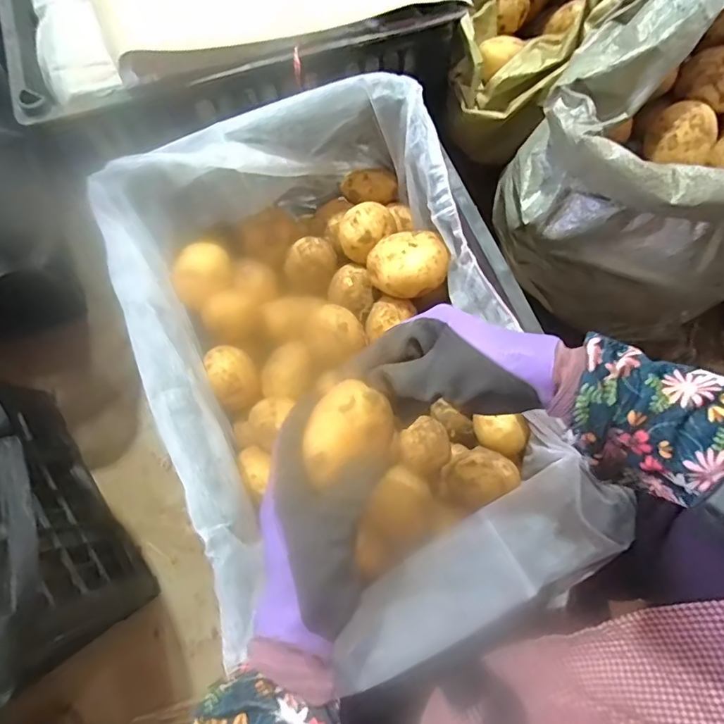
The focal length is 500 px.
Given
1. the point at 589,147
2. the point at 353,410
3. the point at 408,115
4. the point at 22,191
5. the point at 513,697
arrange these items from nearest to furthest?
the point at 353,410 < the point at 513,697 < the point at 589,147 < the point at 408,115 < the point at 22,191

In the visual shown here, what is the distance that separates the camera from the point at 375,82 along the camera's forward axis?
0.497 m

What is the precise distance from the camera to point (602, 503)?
0.405m

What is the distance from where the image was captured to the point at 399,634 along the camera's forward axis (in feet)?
1.257

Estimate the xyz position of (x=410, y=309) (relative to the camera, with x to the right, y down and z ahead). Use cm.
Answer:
(5.1, -5.6, 52.7)

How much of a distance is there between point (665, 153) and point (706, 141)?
0.034m

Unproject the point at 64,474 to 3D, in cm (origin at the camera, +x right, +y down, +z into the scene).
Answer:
(-37.7, 14.2, 62.8)

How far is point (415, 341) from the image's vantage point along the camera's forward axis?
1.066 feet

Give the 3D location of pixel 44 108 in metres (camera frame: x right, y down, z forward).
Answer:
(-0.327, -0.262, 0.510)

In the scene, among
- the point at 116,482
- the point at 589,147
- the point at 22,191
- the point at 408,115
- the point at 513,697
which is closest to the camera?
the point at 513,697

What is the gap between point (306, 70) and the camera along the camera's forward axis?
1.859ft

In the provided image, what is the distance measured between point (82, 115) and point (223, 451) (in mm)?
389

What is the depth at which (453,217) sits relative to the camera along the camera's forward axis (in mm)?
496

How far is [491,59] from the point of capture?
0.628 metres

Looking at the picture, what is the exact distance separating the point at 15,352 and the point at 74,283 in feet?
0.461

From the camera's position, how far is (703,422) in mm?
262

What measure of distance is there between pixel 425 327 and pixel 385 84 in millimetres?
316

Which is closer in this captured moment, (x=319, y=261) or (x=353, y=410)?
(x=353, y=410)

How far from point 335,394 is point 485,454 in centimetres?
22.1

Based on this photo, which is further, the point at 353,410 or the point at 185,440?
the point at 185,440

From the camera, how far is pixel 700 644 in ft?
1.057

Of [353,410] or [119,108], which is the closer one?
[353,410]

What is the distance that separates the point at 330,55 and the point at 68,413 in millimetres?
587
